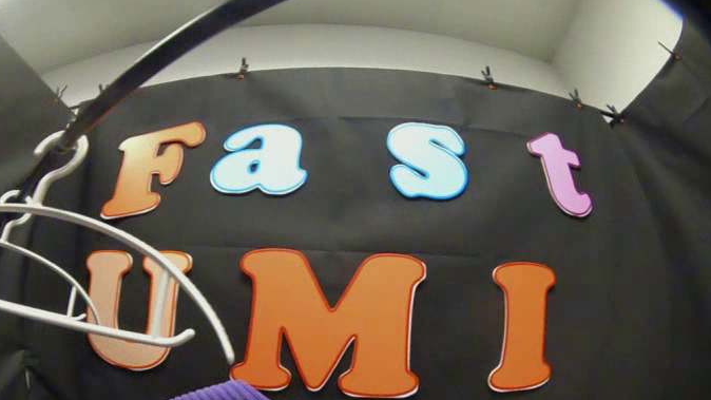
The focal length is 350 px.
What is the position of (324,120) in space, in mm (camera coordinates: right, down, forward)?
(-74, -244, 898)

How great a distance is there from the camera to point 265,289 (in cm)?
63.4

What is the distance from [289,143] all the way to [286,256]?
35.1cm

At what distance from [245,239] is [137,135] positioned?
0.588 meters

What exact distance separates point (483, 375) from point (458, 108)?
77.8cm

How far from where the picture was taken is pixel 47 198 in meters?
0.729

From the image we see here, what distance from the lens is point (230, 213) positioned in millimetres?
741

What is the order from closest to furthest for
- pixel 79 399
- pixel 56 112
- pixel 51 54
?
pixel 79 399 → pixel 56 112 → pixel 51 54

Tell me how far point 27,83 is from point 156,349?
1.138m

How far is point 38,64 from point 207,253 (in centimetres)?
272.4

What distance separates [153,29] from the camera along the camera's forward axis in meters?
1.691

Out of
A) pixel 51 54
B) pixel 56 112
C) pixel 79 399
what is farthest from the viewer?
pixel 51 54

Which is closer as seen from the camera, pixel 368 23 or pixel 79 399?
pixel 79 399

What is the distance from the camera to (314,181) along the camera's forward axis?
788 millimetres

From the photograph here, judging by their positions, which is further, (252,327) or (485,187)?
(485,187)

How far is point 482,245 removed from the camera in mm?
696

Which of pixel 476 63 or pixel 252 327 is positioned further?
pixel 476 63

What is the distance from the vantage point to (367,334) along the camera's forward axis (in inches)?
22.98

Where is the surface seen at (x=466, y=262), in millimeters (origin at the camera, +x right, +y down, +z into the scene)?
(236, 134, 673)

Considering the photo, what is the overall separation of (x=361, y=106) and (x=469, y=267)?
562mm

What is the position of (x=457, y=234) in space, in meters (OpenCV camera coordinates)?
(0.221, 0.075, 0.708)

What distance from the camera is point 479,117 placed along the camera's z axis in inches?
36.32

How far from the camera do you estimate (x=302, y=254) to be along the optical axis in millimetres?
681
